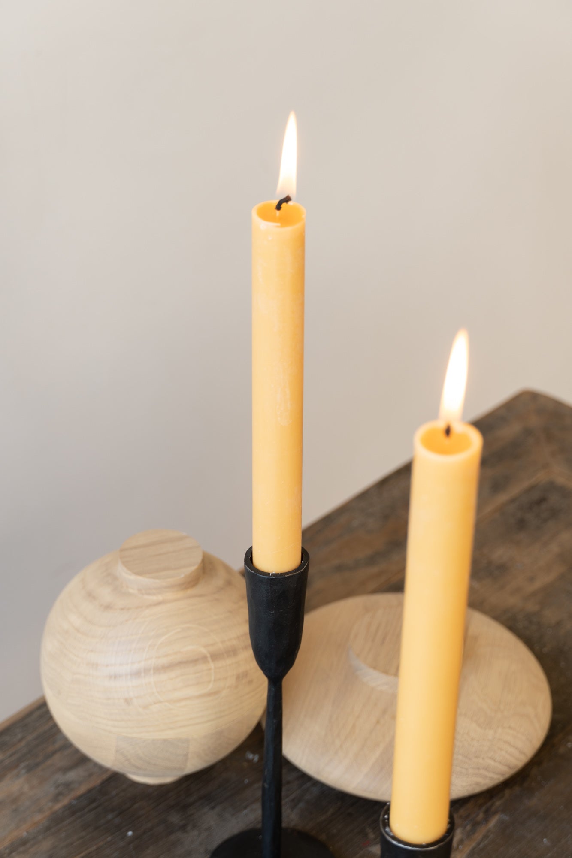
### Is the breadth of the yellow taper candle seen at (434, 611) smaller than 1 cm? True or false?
false

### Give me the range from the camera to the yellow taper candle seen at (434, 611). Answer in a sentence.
The depth is 45.9 cm.

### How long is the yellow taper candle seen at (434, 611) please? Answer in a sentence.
I'd say 17.5 cm.

